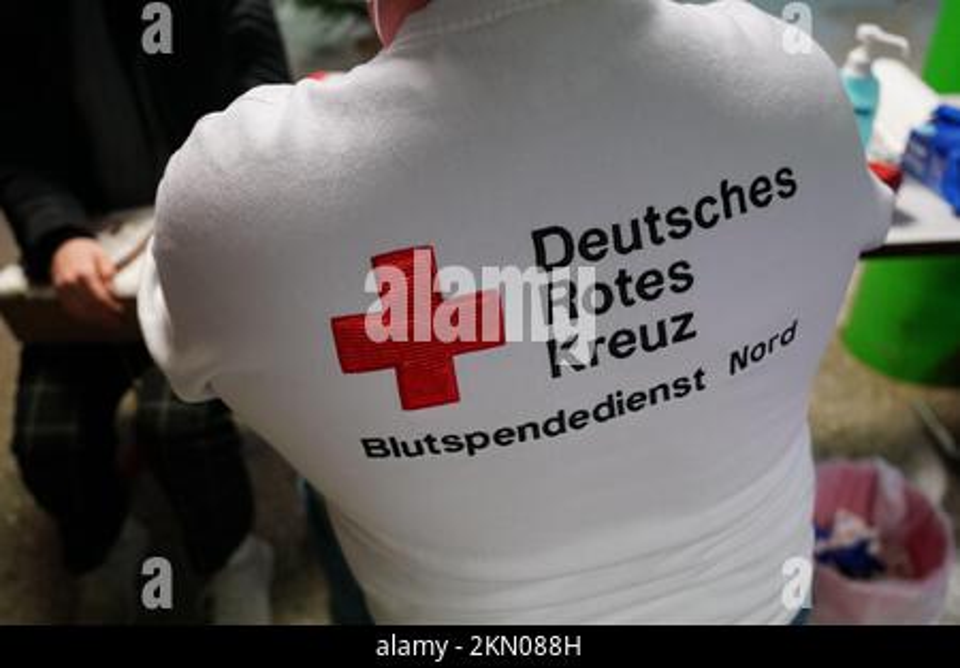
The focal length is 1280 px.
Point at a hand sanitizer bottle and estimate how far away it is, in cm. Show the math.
Location: (865, 75)
Opposite edges: (865, 148), (877, 26)
Apparent size = sqrt((877 - 865)^2 + (148 - 26)^2) = 123 px
Physical size: about 13.6 cm
Depth = focal length * physical size / apparent size = 1280 * 13.6 / 123 = 141.5 cm
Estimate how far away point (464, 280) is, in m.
0.936
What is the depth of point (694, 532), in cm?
107.4
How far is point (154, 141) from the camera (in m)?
1.489
